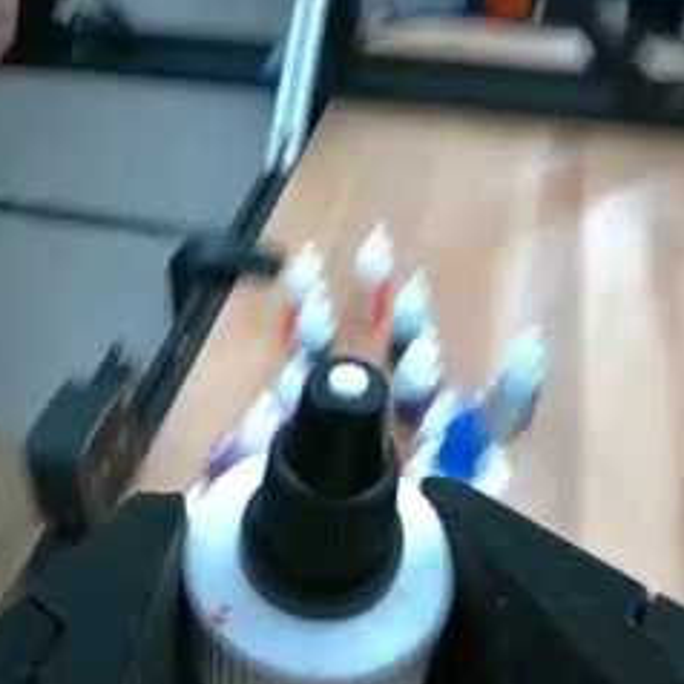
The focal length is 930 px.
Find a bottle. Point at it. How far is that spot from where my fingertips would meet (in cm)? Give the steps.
Where the fingertips would meet: pixel (304, 514), depth ≈ 10.9 cm
Bottle: pixel (314, 576), depth ≈ 8.5 cm
Forward = object depth - fingertip depth = 8.5 - 10.9 = -2.4 cm
Right of the fingertips ≈ -0.1 cm
Down from the fingertips ≈ 0.2 cm
Straight-line distance = sqrt(forward^2 + right^2 + down^2) = sqrt((-2.4)^2 + (-0.1)^2 + 0.2^2) = 2.4 cm
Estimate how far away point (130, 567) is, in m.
0.081
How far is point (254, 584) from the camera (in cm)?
8.9
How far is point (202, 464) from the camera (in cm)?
41.0
